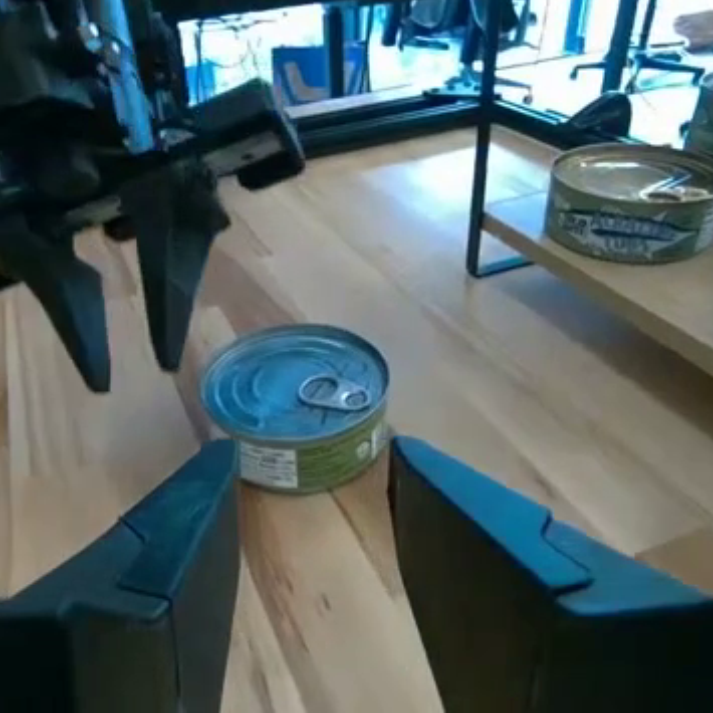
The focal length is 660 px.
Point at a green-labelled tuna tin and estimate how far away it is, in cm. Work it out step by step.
Position in the image: (296, 380)
Opposite edges: (205, 409), (384, 409)
Apparent size = 384 − 205 = 179 px
Physical size ≈ 7.5 cm
Depth = focal length × physical size ÷ apparent size = 660 × 7.5 ÷ 179 = 27.7 cm
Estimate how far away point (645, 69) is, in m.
3.378
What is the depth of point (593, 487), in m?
0.271
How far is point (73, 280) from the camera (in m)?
0.288
